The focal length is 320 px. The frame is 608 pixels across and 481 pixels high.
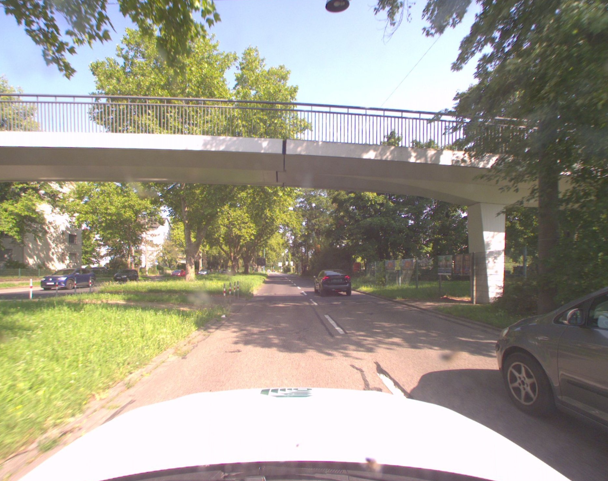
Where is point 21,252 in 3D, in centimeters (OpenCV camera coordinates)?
(-3362, 142, 3532)

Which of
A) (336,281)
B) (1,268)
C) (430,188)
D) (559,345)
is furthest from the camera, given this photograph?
(1,268)

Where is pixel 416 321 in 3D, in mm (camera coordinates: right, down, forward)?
(3151, 2265, 9012)

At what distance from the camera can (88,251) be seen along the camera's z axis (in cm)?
6352

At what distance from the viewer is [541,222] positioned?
25.4ft

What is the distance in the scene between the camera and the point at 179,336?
6.48 metres

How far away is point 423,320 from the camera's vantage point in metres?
9.18

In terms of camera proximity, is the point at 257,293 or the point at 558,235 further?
the point at 257,293

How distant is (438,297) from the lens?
14422 mm

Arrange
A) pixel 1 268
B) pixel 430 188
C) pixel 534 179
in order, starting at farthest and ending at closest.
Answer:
1. pixel 1 268
2. pixel 430 188
3. pixel 534 179

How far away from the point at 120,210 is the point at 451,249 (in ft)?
116

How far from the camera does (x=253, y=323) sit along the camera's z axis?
8.96 m

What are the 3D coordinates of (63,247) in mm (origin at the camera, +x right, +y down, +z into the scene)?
(-33960, 1057, 42465)

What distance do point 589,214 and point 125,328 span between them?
31.7 ft

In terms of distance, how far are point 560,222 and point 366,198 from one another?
788 inches

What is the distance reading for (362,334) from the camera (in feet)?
23.6

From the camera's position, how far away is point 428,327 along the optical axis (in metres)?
8.02

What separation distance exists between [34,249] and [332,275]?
40.3m

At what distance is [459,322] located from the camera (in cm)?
876

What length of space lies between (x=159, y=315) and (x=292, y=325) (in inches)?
137

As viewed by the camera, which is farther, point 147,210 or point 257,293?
point 147,210

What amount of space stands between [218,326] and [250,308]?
13.2ft

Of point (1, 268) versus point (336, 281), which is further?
point (1, 268)
